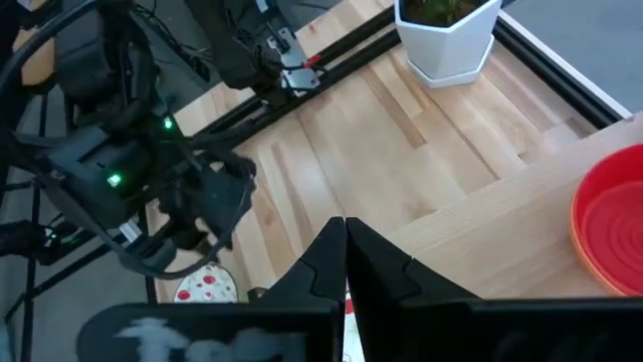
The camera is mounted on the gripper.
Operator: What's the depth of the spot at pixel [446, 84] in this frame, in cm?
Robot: The camera is 51.7 centimetres from the spot at pixel [446, 84].
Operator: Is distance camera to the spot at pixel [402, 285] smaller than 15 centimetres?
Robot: yep
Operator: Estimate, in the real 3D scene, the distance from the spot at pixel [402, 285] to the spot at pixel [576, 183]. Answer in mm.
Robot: Approximately 298 millimetres.
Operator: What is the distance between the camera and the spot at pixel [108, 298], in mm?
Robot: I'd estimate 1716 millimetres.
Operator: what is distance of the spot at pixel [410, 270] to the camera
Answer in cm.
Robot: Looks like 7.0 centimetres.
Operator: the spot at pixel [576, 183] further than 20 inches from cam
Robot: nope
